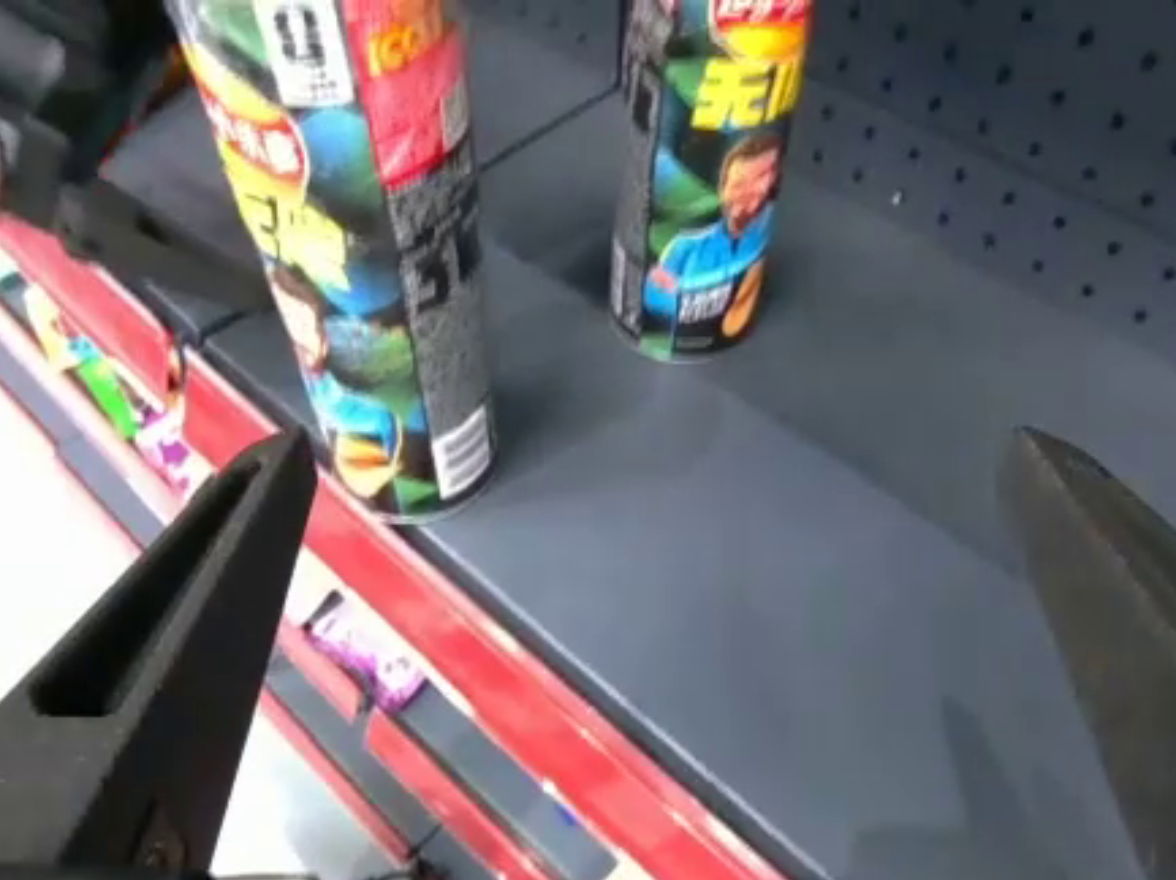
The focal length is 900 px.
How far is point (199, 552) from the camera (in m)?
0.097
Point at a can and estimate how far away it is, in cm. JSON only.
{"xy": [710, 50], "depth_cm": 27.2}
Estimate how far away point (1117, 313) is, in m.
0.402
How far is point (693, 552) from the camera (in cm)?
33.4
